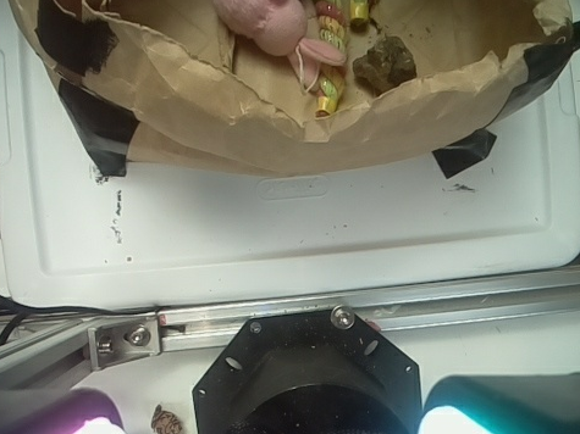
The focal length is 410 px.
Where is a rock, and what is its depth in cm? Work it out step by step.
Location: (387, 65)
Opposite edges: (356, 78), (409, 52)
Size in the image = √((409 - 356)² + (78 - 52)²) = 59 px
Physical size ≈ 3.8 cm
Distance from the camera = focal length · physical size / size in the image = 410 · 3.8 / 59 = 26.4 cm
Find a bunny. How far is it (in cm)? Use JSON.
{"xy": [268, 12], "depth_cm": 24.3}
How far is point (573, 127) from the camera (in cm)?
27.9
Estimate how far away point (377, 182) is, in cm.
28.7
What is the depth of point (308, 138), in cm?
15.9
